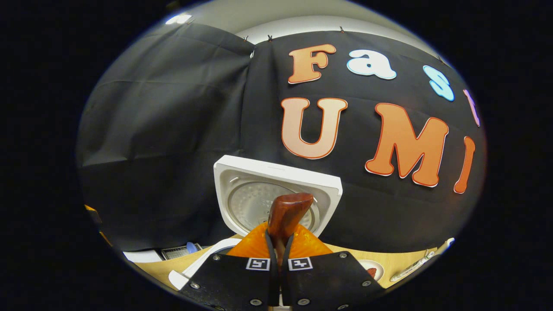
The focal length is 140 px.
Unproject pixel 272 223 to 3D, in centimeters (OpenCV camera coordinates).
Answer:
(-0.4, 5.9, 10.0)

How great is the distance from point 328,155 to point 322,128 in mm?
128

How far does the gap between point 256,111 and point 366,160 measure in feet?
2.21

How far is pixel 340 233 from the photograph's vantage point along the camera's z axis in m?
0.47

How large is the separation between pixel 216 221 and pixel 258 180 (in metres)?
0.89

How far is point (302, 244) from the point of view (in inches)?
3.51

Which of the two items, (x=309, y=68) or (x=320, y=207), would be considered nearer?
(x=320, y=207)

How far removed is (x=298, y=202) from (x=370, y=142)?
0.46m

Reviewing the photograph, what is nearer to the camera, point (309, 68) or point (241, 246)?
point (241, 246)

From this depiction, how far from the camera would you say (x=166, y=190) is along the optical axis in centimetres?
52.8

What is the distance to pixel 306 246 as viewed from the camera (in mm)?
85

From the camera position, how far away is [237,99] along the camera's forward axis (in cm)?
83.3

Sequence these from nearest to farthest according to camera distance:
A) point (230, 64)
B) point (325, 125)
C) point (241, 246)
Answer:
1. point (241, 246)
2. point (325, 125)
3. point (230, 64)

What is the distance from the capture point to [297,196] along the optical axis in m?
0.10

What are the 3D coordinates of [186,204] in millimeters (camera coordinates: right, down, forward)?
(-533, 302, 633)

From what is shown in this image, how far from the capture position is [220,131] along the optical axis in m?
0.78

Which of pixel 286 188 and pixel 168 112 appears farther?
pixel 168 112

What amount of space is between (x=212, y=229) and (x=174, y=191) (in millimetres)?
462

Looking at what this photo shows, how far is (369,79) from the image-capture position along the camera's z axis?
1.220 feet

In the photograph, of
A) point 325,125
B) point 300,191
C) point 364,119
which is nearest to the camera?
point 300,191

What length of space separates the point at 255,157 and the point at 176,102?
23.28 inches

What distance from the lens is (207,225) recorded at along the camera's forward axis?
30.21 inches

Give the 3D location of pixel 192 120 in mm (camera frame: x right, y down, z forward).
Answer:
(-457, -232, 608)
